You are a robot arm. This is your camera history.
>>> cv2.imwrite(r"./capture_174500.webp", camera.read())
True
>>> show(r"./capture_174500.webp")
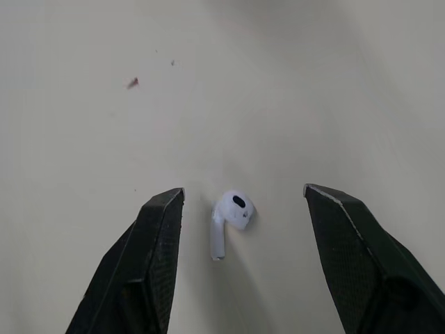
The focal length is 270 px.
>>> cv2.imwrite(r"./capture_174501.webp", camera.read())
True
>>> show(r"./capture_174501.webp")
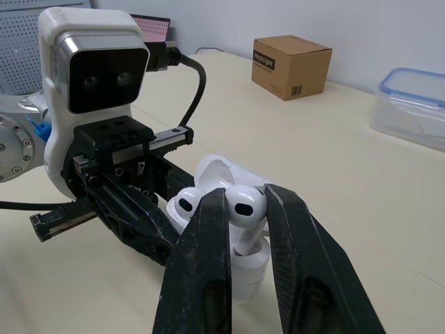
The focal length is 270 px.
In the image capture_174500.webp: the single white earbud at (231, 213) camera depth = 11.3 cm.
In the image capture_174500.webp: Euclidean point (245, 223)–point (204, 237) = 1.8 cm.
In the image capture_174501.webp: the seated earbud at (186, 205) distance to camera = 12.0 cm.
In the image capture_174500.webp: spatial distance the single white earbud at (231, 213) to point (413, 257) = 6.5 cm.
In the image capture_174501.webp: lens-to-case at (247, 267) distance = 10.3 cm.
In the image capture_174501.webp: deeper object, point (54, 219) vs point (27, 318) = Point (27, 318).
